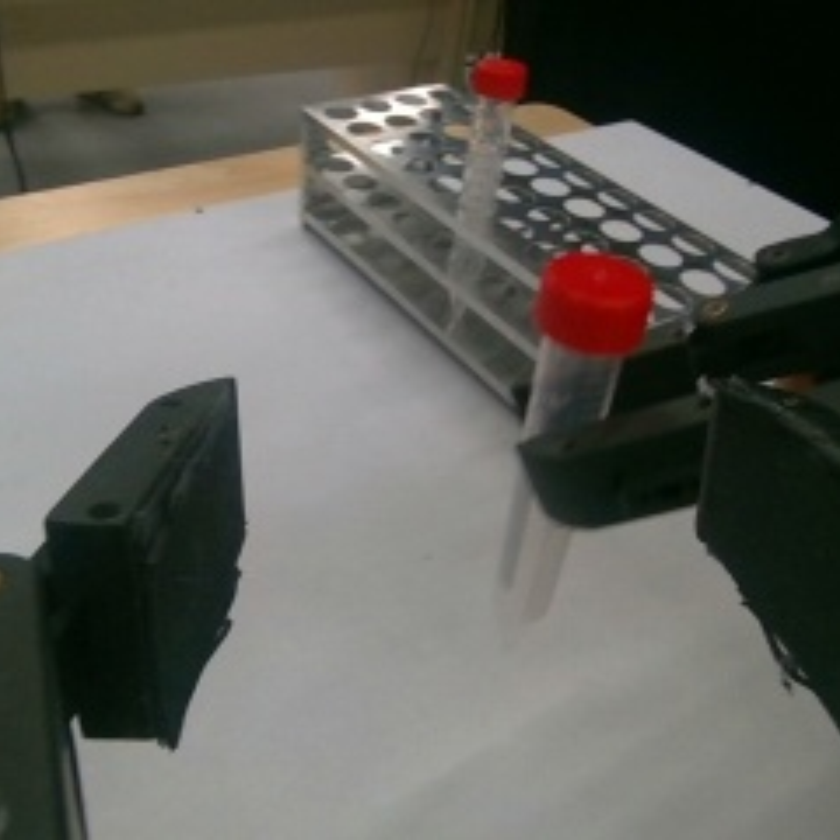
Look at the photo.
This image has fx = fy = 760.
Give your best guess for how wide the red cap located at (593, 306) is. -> Around 0.020 m, I'd say.
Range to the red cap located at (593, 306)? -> The red cap located at (593, 306) sits about 0.136 m away.
